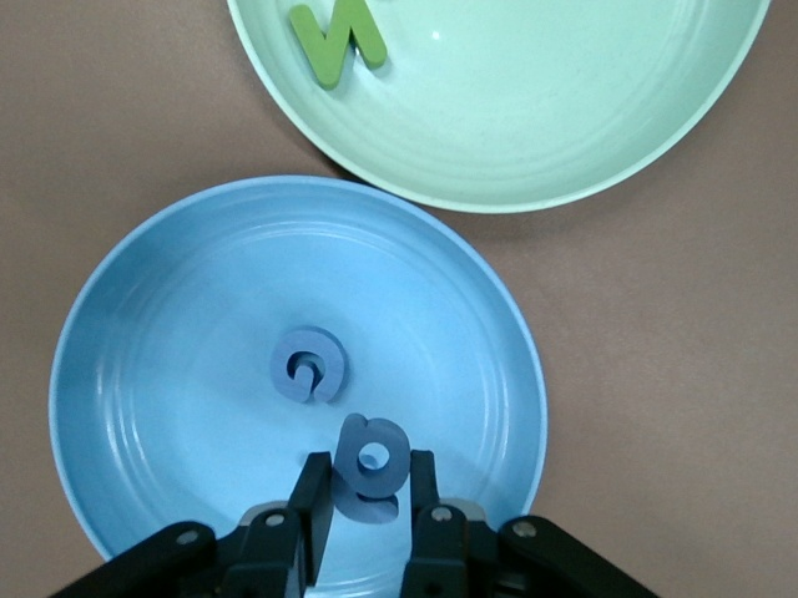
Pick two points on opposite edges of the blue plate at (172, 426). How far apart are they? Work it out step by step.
True span ≈ 18.5 cm
Edge pixels: (51, 379), (529, 338)
Span in the image = √((529 − 51)² + (379 − 338)²) = 480 px
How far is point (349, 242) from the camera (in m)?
0.20
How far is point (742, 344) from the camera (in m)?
0.21
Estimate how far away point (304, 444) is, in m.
0.21
